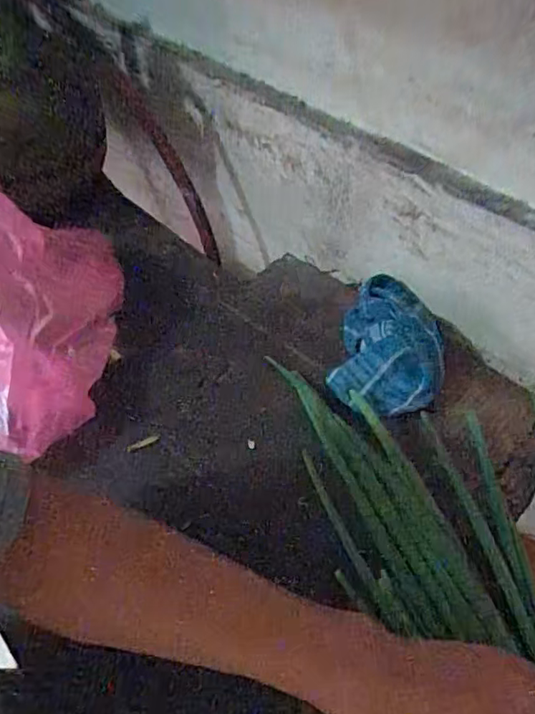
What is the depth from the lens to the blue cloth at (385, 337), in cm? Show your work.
Opposite edges: (385, 274), (385, 417)
Real size parallel to the image plane ≈ 14.5 cm
Size in the image = 417 - 274 = 143 px
Focal length ≈ 540 px
Distance from the camera = focal length * real size / size in the image = 540 * 14.5 / 143 = 54.8 cm
